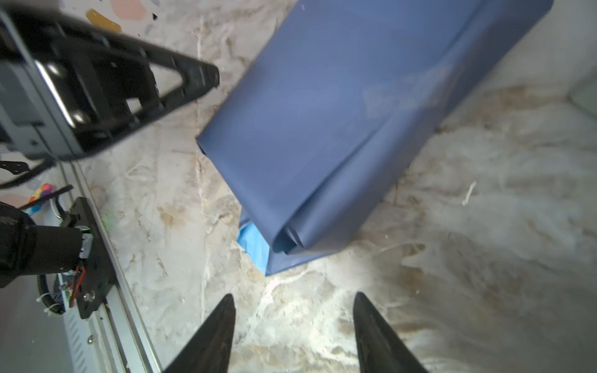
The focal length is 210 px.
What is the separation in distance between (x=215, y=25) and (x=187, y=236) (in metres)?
0.318

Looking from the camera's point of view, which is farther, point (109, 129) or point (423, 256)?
point (423, 256)

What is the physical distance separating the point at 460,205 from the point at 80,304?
47.8cm

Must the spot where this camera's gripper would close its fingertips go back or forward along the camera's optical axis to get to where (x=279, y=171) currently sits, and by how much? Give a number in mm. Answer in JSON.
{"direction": "forward", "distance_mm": 30}

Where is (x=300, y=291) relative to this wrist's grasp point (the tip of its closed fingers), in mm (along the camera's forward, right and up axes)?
(91, 7, -38)

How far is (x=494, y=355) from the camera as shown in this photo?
0.420 feet

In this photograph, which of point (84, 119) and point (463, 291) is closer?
point (84, 119)

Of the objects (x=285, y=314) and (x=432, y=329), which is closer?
(x=432, y=329)

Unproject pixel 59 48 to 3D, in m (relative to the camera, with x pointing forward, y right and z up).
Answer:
(0.099, -0.111, 0.060)

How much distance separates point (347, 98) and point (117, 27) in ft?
1.999

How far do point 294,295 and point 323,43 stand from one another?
0.188 m

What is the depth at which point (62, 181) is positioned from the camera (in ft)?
1.479

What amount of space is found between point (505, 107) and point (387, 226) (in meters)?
0.119

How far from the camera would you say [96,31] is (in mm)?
102

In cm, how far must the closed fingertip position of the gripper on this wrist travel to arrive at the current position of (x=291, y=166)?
6.6

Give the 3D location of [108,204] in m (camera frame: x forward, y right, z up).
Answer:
(0.351, -0.312, -0.032)

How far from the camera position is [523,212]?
138 millimetres

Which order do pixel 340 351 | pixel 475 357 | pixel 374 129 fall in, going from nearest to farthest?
pixel 374 129 < pixel 475 357 < pixel 340 351

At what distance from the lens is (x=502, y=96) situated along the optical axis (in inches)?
6.23

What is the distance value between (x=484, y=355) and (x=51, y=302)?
55.1 cm

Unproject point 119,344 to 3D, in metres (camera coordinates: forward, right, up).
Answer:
(0.264, -0.221, -0.189)

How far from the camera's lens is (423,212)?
0.530 feet

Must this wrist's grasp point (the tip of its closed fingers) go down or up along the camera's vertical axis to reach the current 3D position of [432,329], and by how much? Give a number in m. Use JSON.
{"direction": "down", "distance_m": 0.042}

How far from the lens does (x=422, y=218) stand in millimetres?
161

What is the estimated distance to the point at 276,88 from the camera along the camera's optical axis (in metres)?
0.147

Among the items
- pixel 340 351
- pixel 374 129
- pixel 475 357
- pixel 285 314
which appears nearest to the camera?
pixel 374 129

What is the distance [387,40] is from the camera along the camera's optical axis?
4.78 inches
